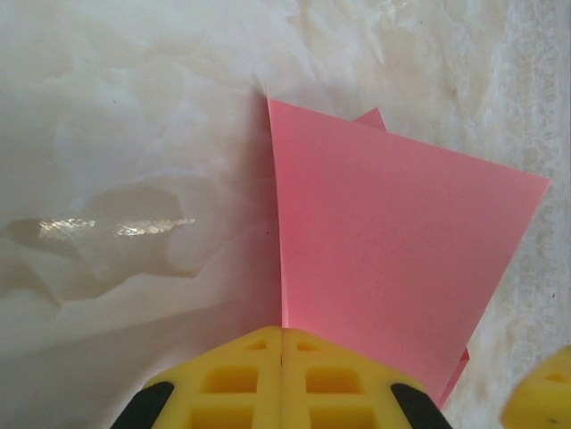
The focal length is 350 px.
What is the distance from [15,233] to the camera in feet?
0.244

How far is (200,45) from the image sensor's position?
10.3cm

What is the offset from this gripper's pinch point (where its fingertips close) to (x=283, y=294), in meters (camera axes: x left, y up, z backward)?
(0.000, 0.008, -0.027)

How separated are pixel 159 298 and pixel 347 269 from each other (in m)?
0.060

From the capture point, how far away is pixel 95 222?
85 millimetres

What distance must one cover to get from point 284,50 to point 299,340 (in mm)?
99

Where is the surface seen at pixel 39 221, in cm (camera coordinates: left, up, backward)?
(5.3, -0.1, -7.7)

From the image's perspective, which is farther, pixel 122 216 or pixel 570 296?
pixel 570 296

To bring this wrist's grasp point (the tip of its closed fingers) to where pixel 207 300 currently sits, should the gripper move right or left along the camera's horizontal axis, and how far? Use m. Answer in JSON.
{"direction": "left", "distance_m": 0.023}

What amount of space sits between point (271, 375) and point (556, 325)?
19.54 inches

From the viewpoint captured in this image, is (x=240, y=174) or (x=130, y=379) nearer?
(x=130, y=379)

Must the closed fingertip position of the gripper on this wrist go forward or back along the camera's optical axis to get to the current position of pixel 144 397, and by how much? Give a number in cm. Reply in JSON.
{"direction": "back", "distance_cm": 3.4}

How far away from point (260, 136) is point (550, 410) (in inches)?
4.48

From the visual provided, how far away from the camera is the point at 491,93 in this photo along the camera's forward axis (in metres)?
0.267

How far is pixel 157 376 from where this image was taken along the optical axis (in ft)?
0.219

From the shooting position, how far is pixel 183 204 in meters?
0.100

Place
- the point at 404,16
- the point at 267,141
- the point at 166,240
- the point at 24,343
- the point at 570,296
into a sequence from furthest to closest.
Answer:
the point at 570,296 > the point at 404,16 > the point at 267,141 > the point at 166,240 > the point at 24,343

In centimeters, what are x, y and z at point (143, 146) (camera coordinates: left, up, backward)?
(3.6, 1.9, -9.2)

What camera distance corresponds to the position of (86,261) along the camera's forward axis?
0.083m

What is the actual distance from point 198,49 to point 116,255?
63mm

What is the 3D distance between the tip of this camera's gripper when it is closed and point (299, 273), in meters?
0.030

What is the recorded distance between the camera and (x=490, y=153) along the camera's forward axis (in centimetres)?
26.6

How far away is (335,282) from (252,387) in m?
0.052

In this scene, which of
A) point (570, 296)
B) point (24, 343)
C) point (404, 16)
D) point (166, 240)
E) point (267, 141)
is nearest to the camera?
point (24, 343)

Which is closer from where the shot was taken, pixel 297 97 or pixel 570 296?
pixel 297 97

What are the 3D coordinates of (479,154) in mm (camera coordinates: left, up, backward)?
(-144, 45, -250)

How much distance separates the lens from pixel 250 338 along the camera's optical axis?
8.3 cm
